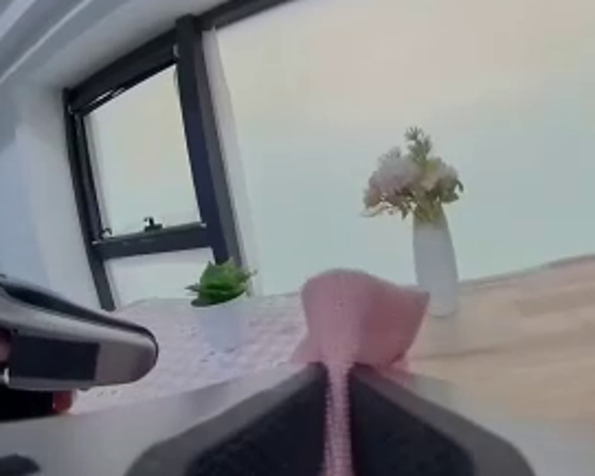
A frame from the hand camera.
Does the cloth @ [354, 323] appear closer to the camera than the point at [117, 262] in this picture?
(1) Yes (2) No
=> (1)
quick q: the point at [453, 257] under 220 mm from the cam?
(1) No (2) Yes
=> (1)
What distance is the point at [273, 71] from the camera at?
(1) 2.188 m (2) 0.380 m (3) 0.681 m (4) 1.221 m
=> (4)
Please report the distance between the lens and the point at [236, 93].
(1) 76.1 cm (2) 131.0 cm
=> (2)
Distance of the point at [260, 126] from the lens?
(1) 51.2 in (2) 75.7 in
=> (1)
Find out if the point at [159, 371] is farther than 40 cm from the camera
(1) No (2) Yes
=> (2)
